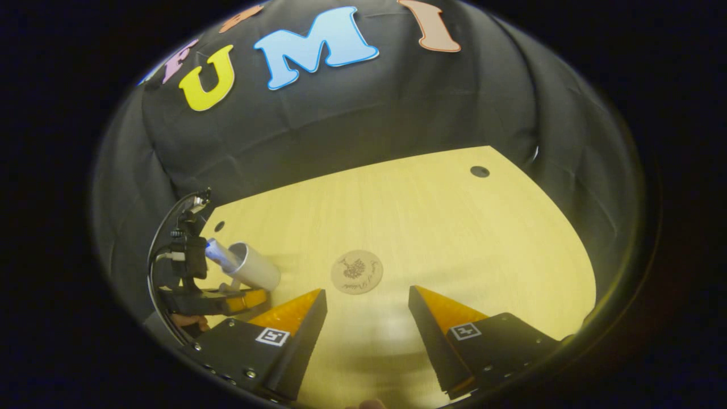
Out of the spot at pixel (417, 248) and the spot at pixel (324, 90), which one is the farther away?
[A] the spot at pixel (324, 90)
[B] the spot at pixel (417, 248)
[A]
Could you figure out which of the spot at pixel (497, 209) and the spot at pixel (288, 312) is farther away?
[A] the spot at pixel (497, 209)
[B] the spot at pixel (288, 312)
[A]
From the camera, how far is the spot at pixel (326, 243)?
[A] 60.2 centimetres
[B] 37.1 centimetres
[B]
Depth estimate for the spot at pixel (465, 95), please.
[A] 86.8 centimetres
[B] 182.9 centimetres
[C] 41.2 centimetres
[C]
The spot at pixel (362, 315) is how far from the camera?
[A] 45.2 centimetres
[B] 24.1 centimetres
[B]
